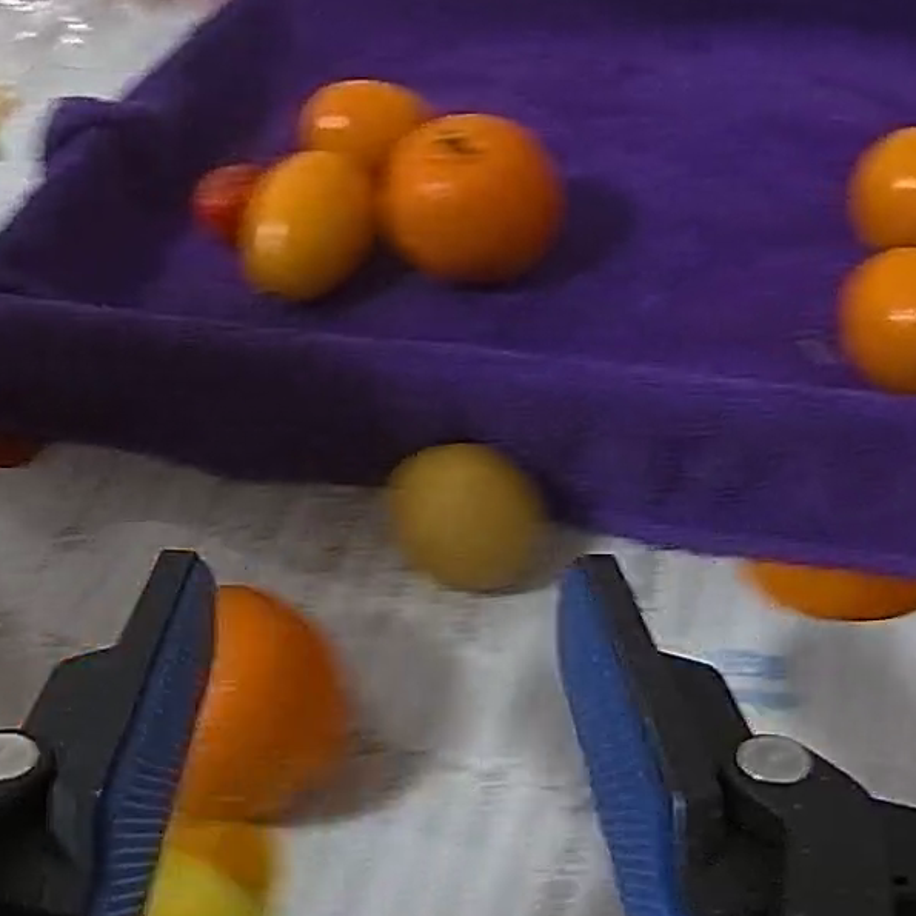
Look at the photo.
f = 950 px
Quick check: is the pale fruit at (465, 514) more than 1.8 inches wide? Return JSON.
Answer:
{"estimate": false}
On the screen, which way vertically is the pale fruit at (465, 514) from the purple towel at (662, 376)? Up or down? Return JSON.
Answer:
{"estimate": "down"}
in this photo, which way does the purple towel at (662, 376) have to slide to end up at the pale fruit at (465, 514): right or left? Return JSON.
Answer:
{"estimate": "left"}
